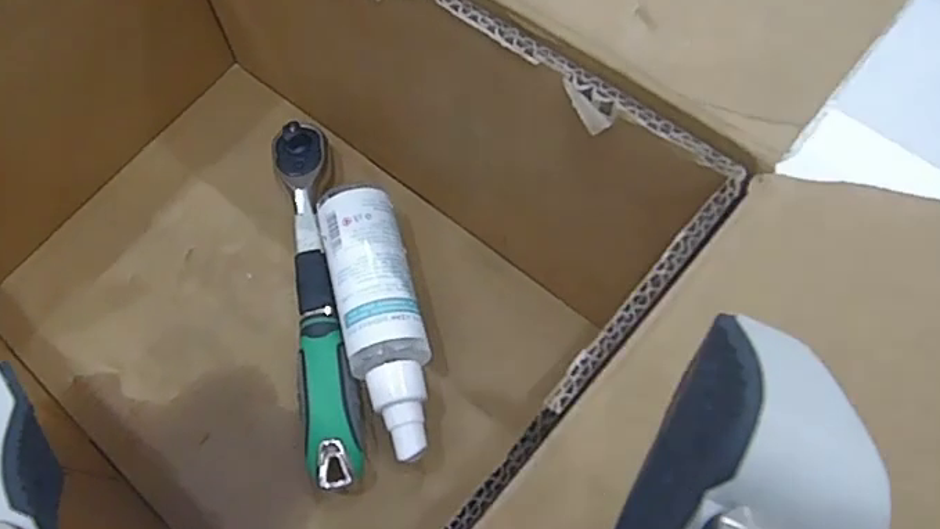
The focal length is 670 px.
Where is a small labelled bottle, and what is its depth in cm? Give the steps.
Location: (357, 225)
Endpoints: (347, 187), (415, 458)
Size in pixels = sqrt((415 - 347)**2 + (458 - 187)**2) = 279 px
True size ~ 13.1 cm
Distance from the camera = focal length * true size / size in pixels = 670 * 13.1 / 279 = 31.5 cm
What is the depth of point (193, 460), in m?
0.339
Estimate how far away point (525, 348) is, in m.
0.334
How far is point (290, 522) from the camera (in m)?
0.322
